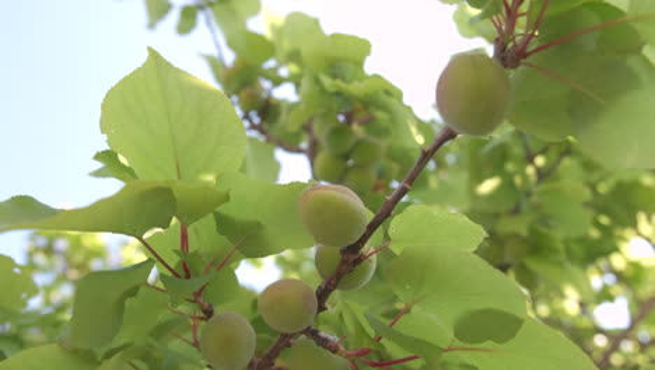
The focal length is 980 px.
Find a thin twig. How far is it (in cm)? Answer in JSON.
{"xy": [381, 217], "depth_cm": 41.6}
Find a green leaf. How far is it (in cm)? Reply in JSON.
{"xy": [172, 124], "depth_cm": 42.5}
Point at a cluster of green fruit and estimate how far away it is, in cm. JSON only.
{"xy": [347, 154], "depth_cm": 75.8}
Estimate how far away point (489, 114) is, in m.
0.41
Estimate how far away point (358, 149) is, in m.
0.74
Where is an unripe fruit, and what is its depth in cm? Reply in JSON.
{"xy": [473, 94], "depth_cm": 40.3}
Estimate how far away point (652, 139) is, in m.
0.40
